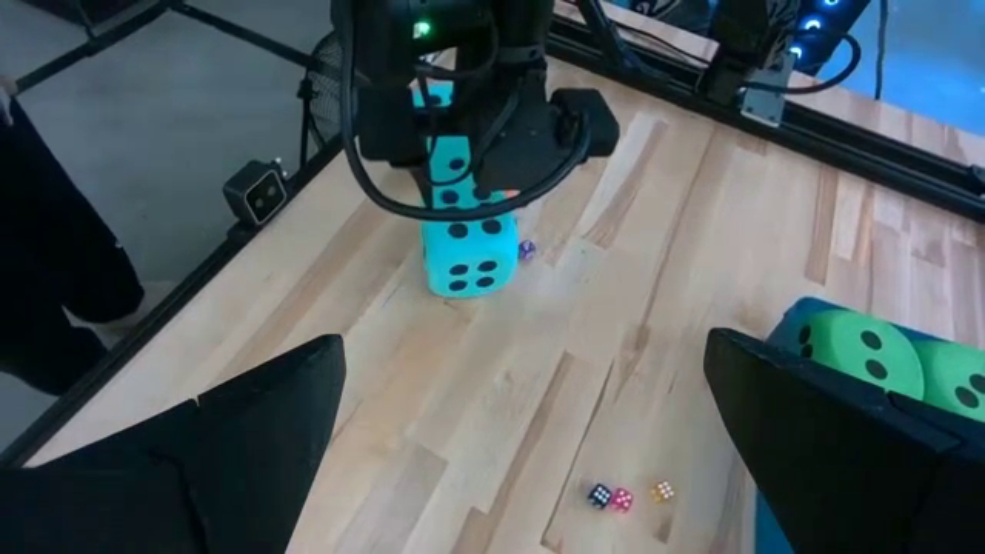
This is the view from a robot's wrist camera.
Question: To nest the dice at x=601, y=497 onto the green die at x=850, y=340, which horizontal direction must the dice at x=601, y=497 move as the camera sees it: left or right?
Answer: right

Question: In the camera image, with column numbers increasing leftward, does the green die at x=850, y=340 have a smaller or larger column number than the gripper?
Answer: smaller

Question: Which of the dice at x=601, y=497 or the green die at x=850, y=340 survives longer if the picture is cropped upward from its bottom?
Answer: the green die

